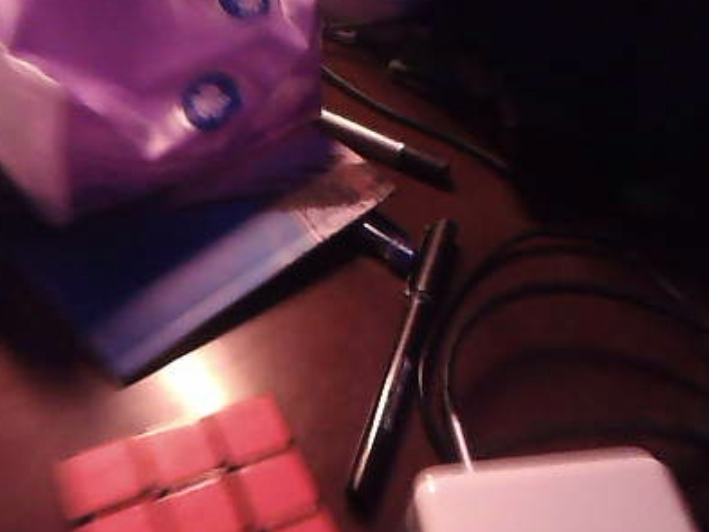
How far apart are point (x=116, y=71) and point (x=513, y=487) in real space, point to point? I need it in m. 0.206 m
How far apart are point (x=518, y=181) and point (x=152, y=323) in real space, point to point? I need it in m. 0.190 m
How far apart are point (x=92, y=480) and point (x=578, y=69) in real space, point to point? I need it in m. 0.301 m
